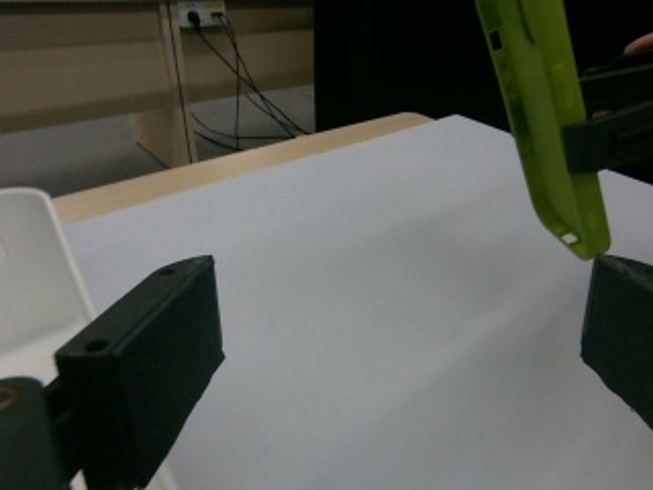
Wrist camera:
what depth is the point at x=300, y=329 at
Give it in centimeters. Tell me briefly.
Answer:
The camera sees the point at x=300, y=329 at a depth of 30.5 centimeters.
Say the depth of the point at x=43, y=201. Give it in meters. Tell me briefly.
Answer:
The range from the camera to the point at x=43, y=201 is 0.249 meters.
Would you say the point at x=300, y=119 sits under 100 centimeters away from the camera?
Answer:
No
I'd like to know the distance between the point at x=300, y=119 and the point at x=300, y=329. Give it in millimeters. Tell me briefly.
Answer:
A string stretched from the point at x=300, y=119 to the point at x=300, y=329 would measure 2270 millimeters.
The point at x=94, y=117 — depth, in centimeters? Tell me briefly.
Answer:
From where the picture was taken, the point at x=94, y=117 is about 158.2 centimeters away.
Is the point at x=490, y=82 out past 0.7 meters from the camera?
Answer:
Yes
